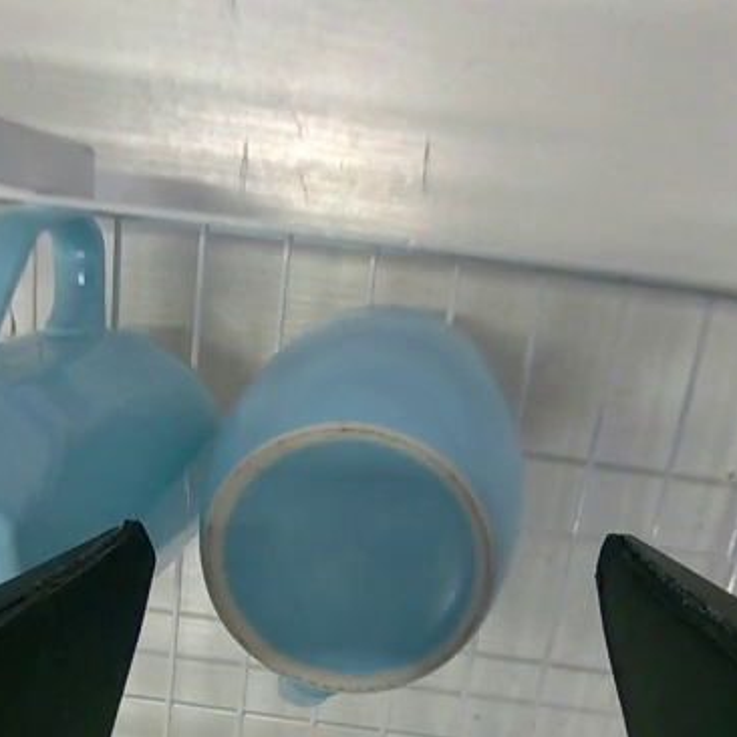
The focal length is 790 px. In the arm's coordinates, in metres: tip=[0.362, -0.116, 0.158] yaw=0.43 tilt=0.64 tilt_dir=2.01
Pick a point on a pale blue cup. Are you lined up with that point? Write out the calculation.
Pale blue cup: pixel (363, 474)
Spot straight below the gripper: (373, 539)
Error right in the image ~ -0.003 m
Error up in the image ~ 0.013 m
Image right, in the arm's axes = (cos(yaw), sin(yaw)) = (cos(0.43), sin(0.43)) = (0.909, 0.417)
Image up, in the arm's axes = (-sin(yaw), cos(yaw)) = (-0.417, 0.909)
Move = error right * image right + error up * image up = -0.003 * (0.909, 0.417) + 0.013 * (-0.417, 0.909) = (-0.008, 0.011) m
Target = tip + move = (0.362, -0.116) + (-0.008, 0.011) = (0.354, -0.105) m
Distance to move = sqrt((-0.008)**2 + 0.011**2) = 0.014 m
Lined up (within 0.02 m)? 0.014 < 0.02, so yes
